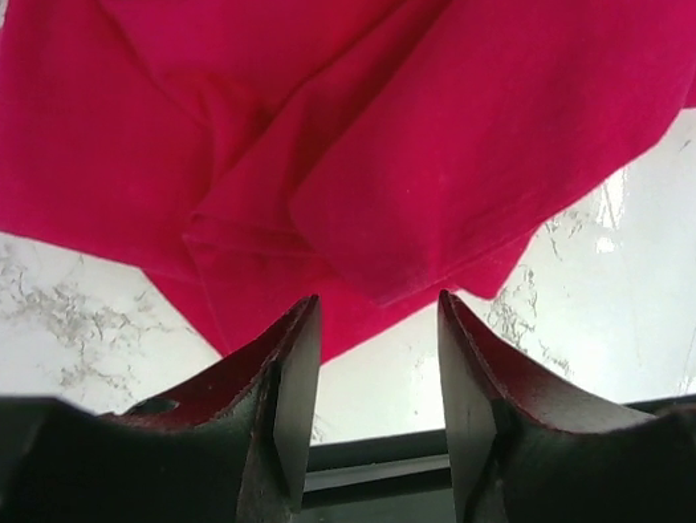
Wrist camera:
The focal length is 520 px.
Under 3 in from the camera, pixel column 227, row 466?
Yes.
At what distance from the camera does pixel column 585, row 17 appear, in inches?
4.8
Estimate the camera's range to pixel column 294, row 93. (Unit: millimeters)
150
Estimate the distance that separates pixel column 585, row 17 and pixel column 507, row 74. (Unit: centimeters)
2.3
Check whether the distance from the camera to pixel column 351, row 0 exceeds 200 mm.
No.
